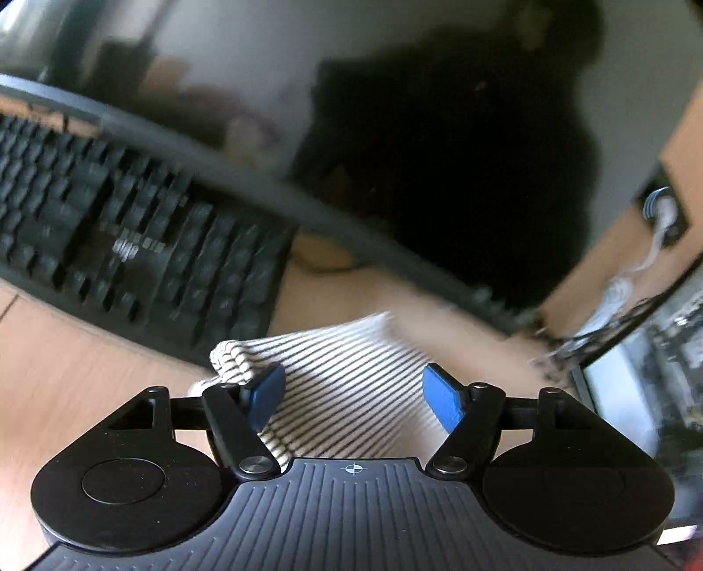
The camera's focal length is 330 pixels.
<question>Which one is more in the foreground, point [574, 480] or point [598, 363]?</question>
<answer>point [574, 480]</answer>
<question>Which one is more in the foreground, point [554, 439] or point [301, 270]?</question>
<answer>point [554, 439]</answer>
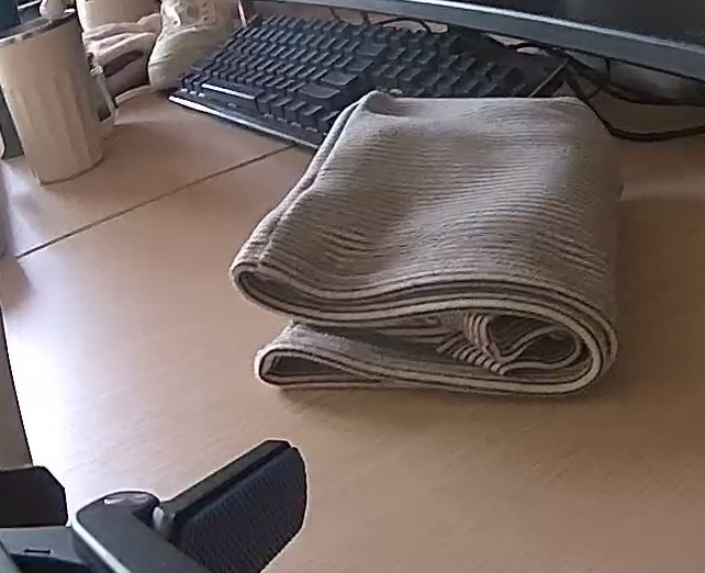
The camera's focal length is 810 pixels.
<question>Which one is more in the foreground, point [679, 565] or point [153, 565]?</question>
<answer>point [153, 565]</answer>
<question>Which one is more in the foreground, point [691, 535] or point [52, 559]?</question>
<answer>point [52, 559]</answer>
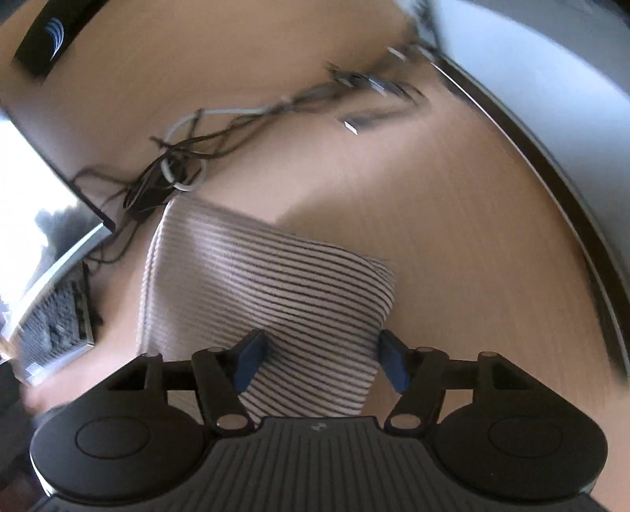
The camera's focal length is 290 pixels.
<question>Which one is more in the foreground, point [174, 98] or point [432, 110]?</question>
<answer>point [432, 110]</answer>
<question>Which one is more in the foreground, point [496, 363] or point [365, 334]?</question>
<answer>point [496, 363]</answer>
